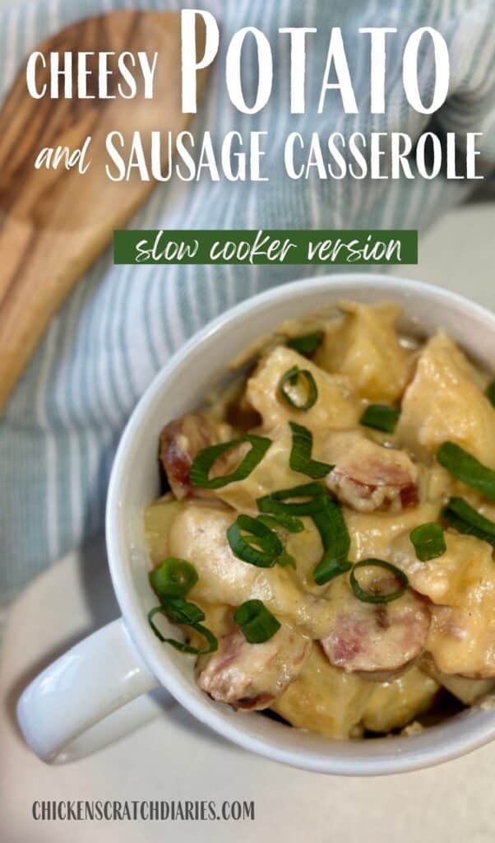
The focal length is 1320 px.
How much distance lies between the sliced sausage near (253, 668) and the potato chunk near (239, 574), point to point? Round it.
2cm.
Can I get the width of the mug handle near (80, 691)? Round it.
2cm.
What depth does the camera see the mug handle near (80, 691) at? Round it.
31cm.
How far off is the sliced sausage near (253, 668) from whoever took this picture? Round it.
30cm.
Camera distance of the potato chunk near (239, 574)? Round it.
31cm.
